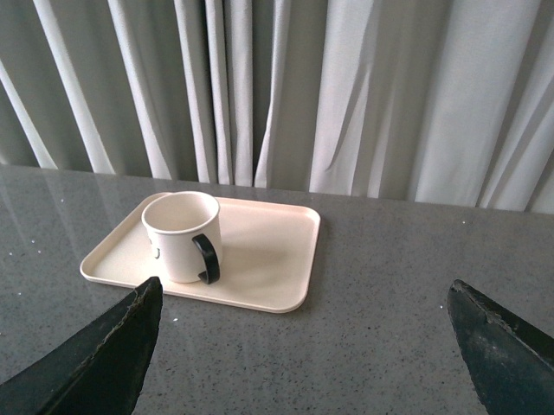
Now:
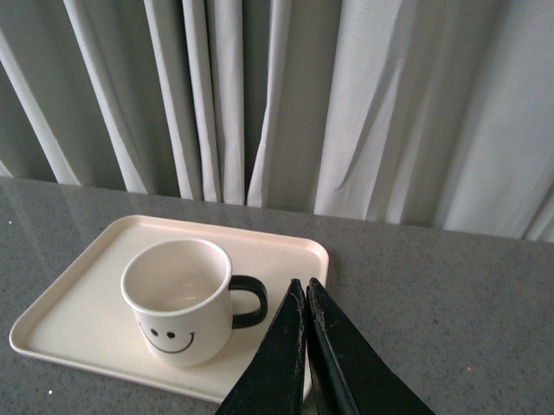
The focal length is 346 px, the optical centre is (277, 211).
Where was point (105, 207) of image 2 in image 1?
[137, 189]
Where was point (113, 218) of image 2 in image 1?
[145, 196]
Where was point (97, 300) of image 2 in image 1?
[141, 249]
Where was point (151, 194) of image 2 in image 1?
[174, 180]
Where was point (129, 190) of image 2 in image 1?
[156, 177]
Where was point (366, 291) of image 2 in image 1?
[349, 242]
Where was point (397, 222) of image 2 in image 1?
[376, 197]
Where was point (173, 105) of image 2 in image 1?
[197, 104]
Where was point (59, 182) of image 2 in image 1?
[97, 172]
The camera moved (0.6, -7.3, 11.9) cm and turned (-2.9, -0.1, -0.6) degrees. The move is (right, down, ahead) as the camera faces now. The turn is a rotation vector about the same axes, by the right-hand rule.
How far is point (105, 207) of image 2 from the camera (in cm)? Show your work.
Same point in image 1: (137, 189)
Lens distortion: small
Corrected for the turn = (137, 189) rotated by (2.9, 0.1, 0.6) degrees = (137, 170)
Parallax in y = 170 - 207 = -37 px
Pixels from centre = 170 - 211 = -41 px
Depth = (focal length × move down - pixels from centre × move ahead) / parallax = (346 × (-7.3) - (-41) × 11.9) / (-37) = (-2525.8 - (-487.9)) / (-37) = -2037.9 / (-37) = 55.1 cm
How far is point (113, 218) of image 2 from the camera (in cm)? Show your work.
Same point in image 1: (145, 196)
Lens distortion: small
Corrected for the turn = (145, 196) rotated by (2.9, 0.1, 0.6) degrees = (145, 177)
Parallax in y = 177 - 218 = -41 px
Pixels from centre = 177 - 211 = -34 px
Depth = (focal length × move down - pixels from centre × move ahead) / parallax = (346 × (-7.3) - (-34) × 11.9) / (-41) = (-2525.8 - (-404.6)) / (-41) = -2121.2 / (-41) = 51.7 cm
